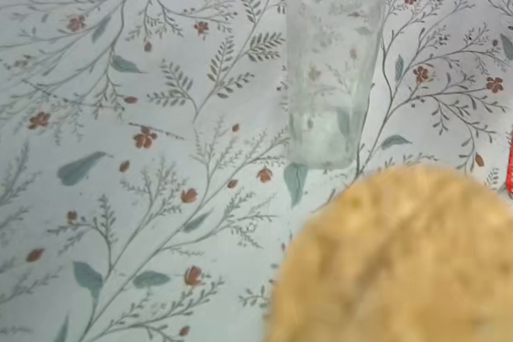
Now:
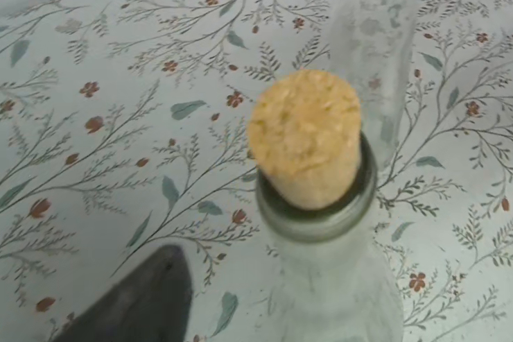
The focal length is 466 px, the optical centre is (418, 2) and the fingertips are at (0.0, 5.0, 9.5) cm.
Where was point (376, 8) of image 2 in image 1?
out of view
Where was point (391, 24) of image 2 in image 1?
out of view
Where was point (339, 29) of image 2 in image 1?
[298, 15]
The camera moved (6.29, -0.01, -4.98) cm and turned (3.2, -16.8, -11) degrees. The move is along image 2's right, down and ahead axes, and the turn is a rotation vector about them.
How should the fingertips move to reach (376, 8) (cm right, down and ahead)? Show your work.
In image 1: out of view, so can't triangulate
Depth by eye ≈ 30.0 cm
Right of the camera = (x − centre x) × depth / focal length = (376 − 418) × 30.0 / 466 = -2.7 cm
Down from the camera = (y − centre y) × depth / focal length = (8 − 2) × 30.0 / 466 = 0.4 cm
From the fingertips = (right, down, depth) − fingertips = (-2.7, 0.4, 30.0) − (0.0, 5.0, 9.5) = (-2.7, -4.6, 20.5) cm
Is that point where the fingertips would close? no
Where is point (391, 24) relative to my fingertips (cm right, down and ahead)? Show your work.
In image 1: out of view, so can't triangulate
Depth by eye ≈ 30.7 cm
Right of the camera ≈ -1.8 cm
Down from the camera ≈ 1.3 cm
From the fingertips = (right, down, depth) − fingertips = (-1.8, 1.3, 30.7) − (0.0, 5.0, 9.5) = (-1.8, -3.7, 21.2) cm
Is that point where the fingertips would close? no
